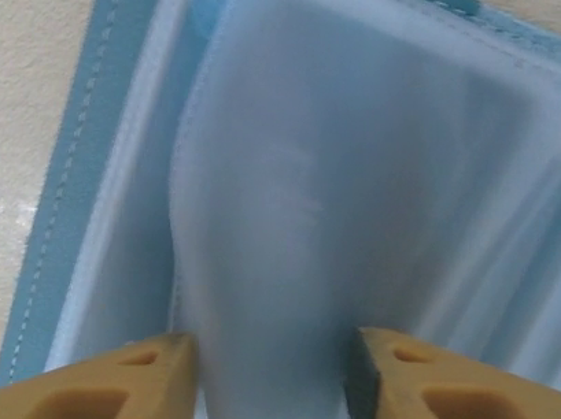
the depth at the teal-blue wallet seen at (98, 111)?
about 9.6 cm

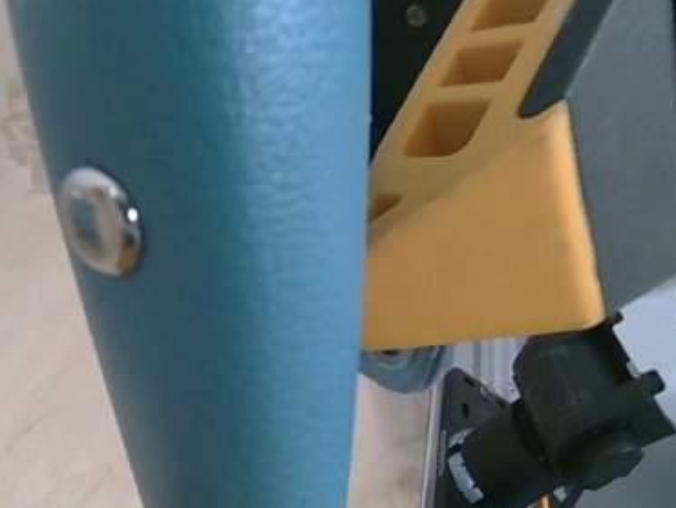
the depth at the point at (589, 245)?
about 10.3 cm

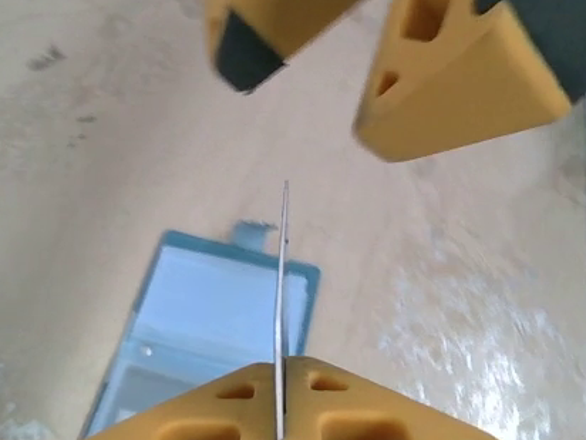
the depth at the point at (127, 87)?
about 42.6 cm

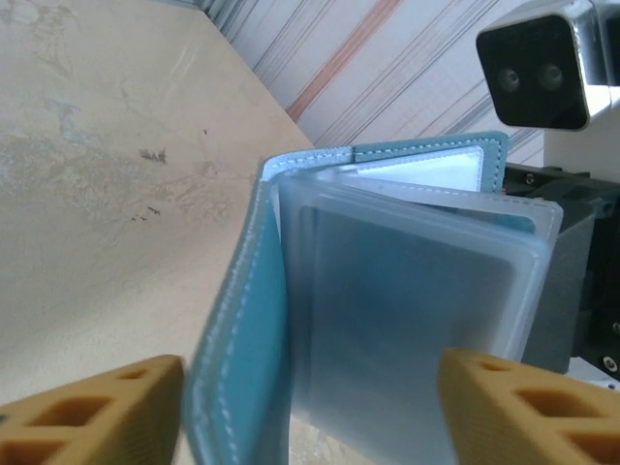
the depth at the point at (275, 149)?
about 57.9 cm

